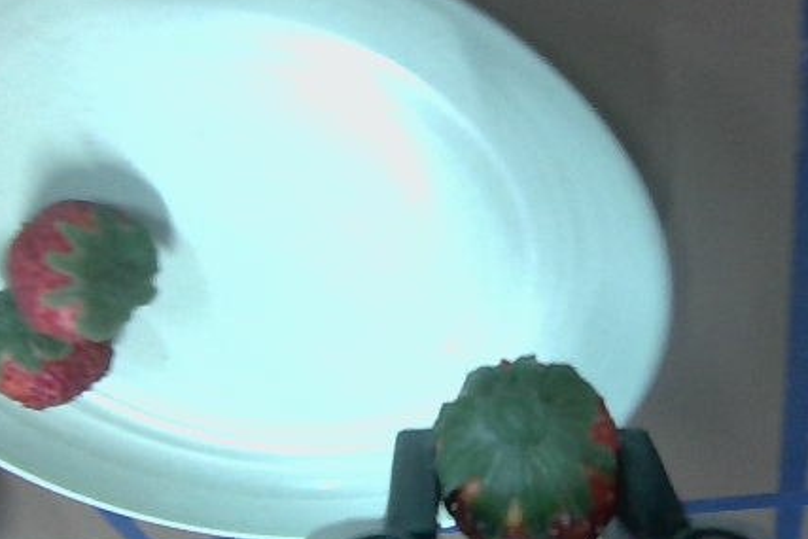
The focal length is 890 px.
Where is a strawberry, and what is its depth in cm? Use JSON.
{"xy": [528, 434], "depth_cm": 13.1}
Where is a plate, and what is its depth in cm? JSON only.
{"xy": [390, 207], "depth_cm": 20.3}
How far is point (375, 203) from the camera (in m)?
0.202
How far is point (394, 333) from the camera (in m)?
0.233
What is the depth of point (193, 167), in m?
0.197
